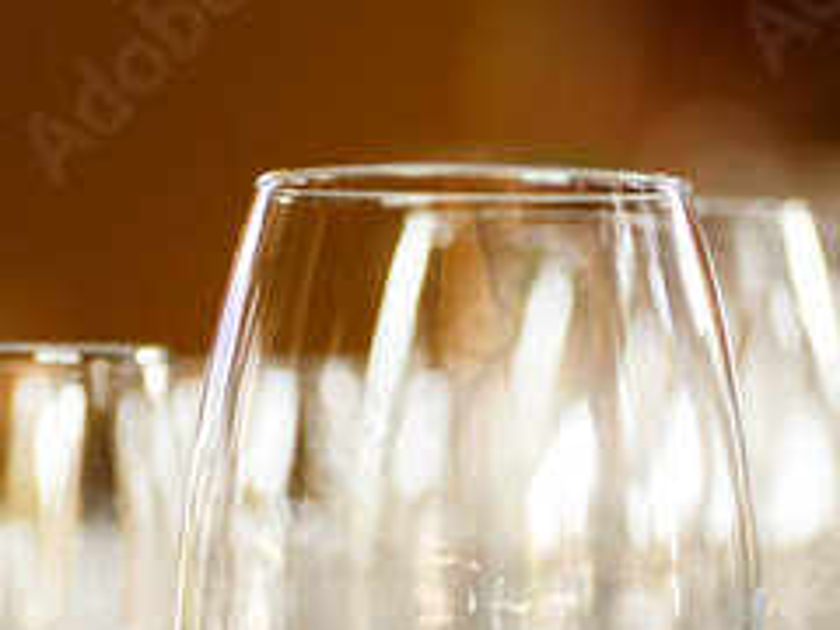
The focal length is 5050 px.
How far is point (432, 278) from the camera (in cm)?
72.3
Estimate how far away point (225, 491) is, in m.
0.726
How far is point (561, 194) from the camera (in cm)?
72.7
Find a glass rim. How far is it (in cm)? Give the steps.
Pixel: (470, 183)
Edge pixels: (257, 183), (691, 187)
Apparent span = √((691 - 257)² + (187 - 183)²) = 434 px
Real span ≈ 6.2 cm
Distance = focal length · real span / apparent span = 5050 · 6.2 / 434 = 72.1 cm
